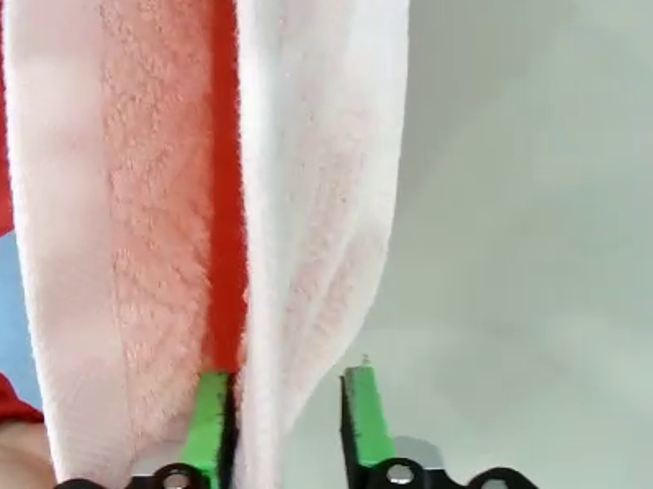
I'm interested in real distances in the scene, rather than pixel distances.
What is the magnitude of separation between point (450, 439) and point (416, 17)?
0.39 m

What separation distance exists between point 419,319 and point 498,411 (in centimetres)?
11.8

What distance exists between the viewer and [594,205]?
0.47 meters

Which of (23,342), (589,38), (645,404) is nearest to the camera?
(589,38)

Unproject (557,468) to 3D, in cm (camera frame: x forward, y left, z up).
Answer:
(52.5, -22.8, -21.8)

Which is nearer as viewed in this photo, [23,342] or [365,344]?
[365,344]

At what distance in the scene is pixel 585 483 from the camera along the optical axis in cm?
52.1

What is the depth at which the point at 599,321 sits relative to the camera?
487mm

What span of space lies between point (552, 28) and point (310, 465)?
47.3cm

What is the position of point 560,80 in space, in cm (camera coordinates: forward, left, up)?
(45.1, -19.3, 13.4)

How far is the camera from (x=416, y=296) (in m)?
0.52

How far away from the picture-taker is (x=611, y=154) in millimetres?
454

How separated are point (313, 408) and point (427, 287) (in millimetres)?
167

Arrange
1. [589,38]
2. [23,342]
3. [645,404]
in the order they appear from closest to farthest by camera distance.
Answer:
[589,38] → [645,404] → [23,342]

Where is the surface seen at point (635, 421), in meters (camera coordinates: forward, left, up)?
(0.496, -0.296, -0.166)

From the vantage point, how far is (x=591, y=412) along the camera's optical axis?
505mm

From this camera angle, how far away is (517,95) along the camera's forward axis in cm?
46.2

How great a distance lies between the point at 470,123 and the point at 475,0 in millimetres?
103

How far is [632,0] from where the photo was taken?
42.1 cm

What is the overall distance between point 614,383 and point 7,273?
5.862 feet

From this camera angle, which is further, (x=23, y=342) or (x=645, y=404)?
(x=23, y=342)

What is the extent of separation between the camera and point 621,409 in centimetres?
49.8

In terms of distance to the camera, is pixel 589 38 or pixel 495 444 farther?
pixel 495 444
